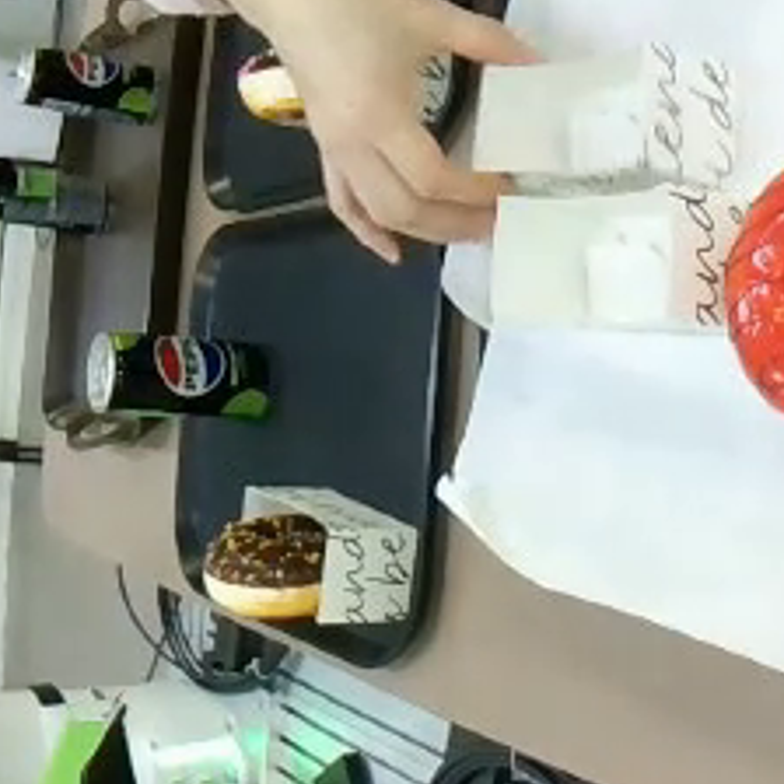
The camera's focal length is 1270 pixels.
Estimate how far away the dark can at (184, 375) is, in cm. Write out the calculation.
Actual size ≈ 11.7 cm
Opposite edges: (88, 372), (263, 379)
Apparent size = √((263 − 88)² + (379 − 372)²) = 175 px
Distance from the camera = focal length × actual size ÷ apparent size = 1270 × 11.7 ÷ 175 = 84.9 cm
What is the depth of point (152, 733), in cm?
124.5
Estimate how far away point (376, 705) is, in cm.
98.2
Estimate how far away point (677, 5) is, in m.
0.510
